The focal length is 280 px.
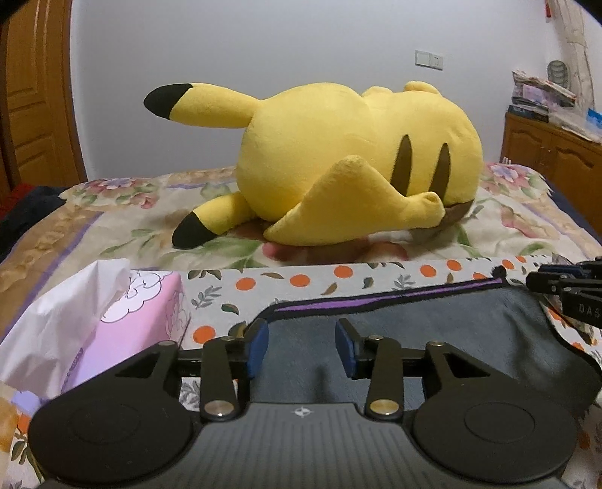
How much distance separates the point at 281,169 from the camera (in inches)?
12.87

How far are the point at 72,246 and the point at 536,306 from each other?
26.61 inches

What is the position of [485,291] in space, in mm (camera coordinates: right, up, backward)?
(201, -34, -260)

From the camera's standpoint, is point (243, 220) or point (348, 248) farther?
point (243, 220)

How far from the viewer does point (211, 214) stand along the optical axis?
15.93 inches

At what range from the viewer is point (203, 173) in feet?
2.216

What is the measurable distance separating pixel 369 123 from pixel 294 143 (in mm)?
114

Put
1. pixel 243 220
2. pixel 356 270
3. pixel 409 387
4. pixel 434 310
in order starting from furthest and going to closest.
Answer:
pixel 243 220 → pixel 356 270 → pixel 434 310 → pixel 409 387

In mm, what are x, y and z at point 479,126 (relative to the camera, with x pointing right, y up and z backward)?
(1077, 819, -1317)

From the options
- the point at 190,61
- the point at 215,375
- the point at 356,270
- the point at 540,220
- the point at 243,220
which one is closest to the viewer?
the point at 215,375

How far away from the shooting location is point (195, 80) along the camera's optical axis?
1.115m

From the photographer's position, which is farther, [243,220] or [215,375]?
[243,220]

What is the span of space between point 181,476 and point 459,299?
28.4cm

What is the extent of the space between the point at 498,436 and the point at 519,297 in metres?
0.285

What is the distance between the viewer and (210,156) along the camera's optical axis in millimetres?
1358

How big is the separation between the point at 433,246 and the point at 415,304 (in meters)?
0.189

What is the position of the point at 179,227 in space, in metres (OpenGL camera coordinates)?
(-0.187, 0.050, -0.392)

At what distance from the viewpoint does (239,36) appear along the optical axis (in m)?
1.012

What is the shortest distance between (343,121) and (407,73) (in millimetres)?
1263

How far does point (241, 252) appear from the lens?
371 mm

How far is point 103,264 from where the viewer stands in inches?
6.53

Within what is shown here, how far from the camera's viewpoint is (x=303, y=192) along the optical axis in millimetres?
332

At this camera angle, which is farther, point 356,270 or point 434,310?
point 356,270
